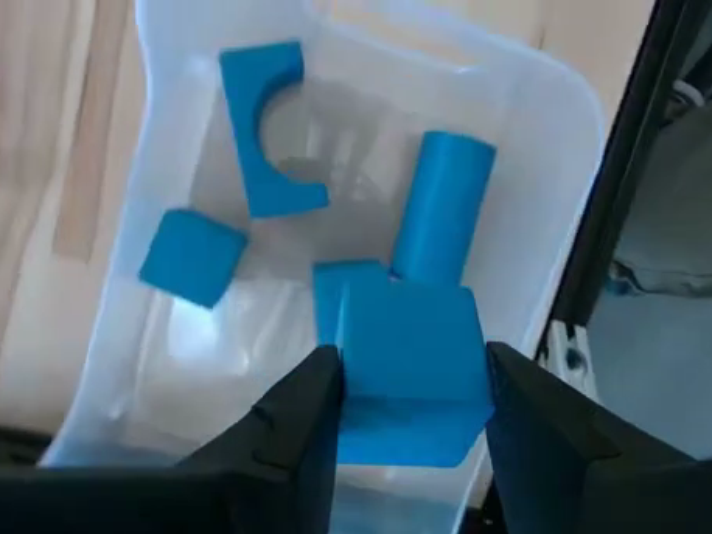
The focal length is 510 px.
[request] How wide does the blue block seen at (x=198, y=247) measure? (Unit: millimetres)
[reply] Looks like 30 mm.
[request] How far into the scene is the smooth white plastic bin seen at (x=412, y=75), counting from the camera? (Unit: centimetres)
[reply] Estimated at 21.9 cm.
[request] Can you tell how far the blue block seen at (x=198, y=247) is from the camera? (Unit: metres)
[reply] I'd say 0.187 m.
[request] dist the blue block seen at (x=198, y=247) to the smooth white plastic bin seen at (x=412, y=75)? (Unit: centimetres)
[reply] The distance is about 11.8 cm.
